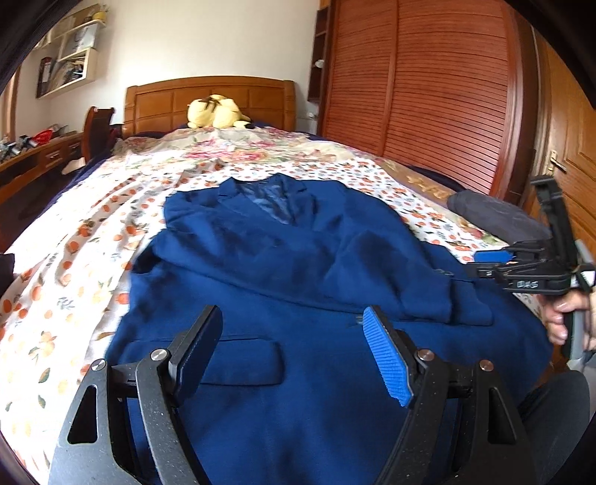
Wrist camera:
[request] When you look at this photo, can you tell me which of the two, point column 250, row 114 or point column 157, row 356, is positioned farther away from the camera that took it?
[reply] Point column 250, row 114.
[request] What margin of depth does point column 112, row 141 have over point column 300, row 337?
[reply] Approximately 83.3 centimeters.
[request] distance from point column 112, row 141 to point column 157, row 356?
[reply] Approximately 164.1 centimeters.
[request] Need depth of point column 165, row 239 from the camera.
[reply] Approximately 26.7 centimeters.
[request] Need depth of point column 379, row 191 from the camera.
[reply] Approximately 60.1 centimeters.
[request] What distance is point column 157, row 149 from the camera at?
[reply] Approximately 106.5 centimeters.
[request] Point column 165, row 239 from point column 379, row 191, distance?
[reply] Approximately 55.1 centimeters.
[request] For the log: distance between point column 250, row 114 and point column 300, row 337?
[reply] Approximately 186.8 centimeters.
